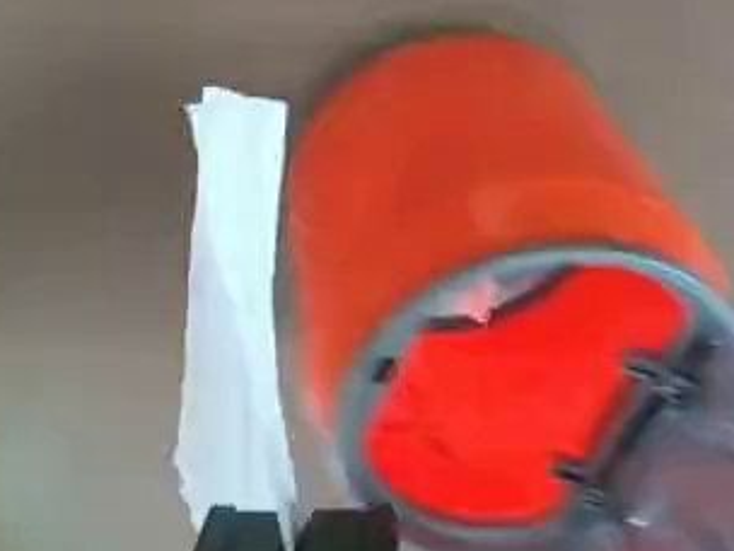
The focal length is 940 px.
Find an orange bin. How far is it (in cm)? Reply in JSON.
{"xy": [488, 250], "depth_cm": 32.4}
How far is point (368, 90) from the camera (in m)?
0.45
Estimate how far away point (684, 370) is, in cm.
36.1
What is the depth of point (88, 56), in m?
0.47
